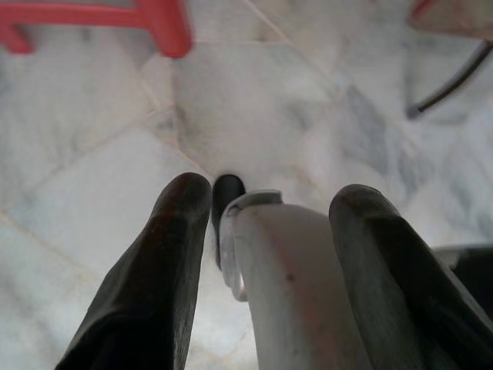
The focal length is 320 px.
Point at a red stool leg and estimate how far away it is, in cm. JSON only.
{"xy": [165, 15], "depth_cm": 46.8}
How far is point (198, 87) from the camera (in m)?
0.615
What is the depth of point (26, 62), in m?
0.574
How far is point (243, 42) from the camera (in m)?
0.623
